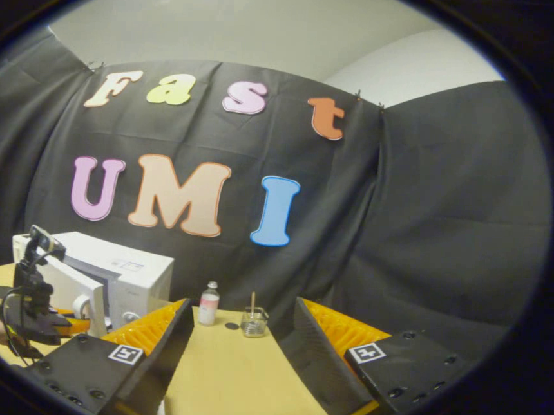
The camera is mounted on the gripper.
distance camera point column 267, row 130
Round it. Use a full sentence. Along the camera's viewing axis, point column 267, row 130 is 79 centimeters out.
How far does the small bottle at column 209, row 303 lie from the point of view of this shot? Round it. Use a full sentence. In this image, the depth of the small bottle at column 209, row 303 is roughly 58 centimeters.
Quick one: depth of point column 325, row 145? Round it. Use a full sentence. Point column 325, row 145 lies at roughly 86 centimeters from the camera.
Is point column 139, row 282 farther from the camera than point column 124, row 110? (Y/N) N.
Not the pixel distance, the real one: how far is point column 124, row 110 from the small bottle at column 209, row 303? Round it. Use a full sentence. The actual distance between point column 124, row 110 and the small bottle at column 209, row 303 is close to 95 centimeters.
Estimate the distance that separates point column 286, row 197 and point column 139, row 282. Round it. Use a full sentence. The 3D distance between point column 286, row 197 and point column 139, row 282 comes to 61 centimeters.
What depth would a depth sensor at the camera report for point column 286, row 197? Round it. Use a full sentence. From the viewpoint of this photo, point column 286, row 197 is 81 centimeters away.
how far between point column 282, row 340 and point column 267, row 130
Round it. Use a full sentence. The direct distance between point column 282, row 340 and point column 267, row 130 works out to 109 centimeters.
